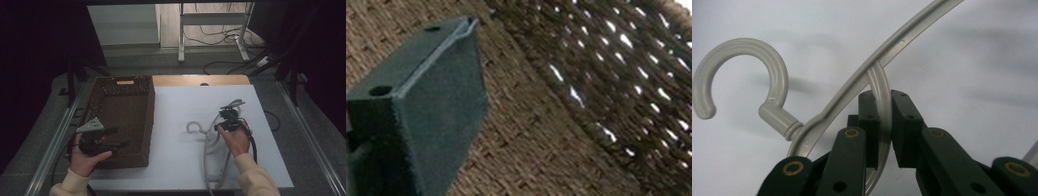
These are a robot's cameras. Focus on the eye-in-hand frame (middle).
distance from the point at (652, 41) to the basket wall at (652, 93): 2.9 cm
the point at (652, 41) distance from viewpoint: 17.4 cm
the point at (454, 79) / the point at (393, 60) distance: 1.4 cm
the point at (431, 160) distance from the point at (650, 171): 17.0 cm
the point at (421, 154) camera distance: 8.4 cm
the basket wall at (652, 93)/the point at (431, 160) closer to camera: the point at (431, 160)
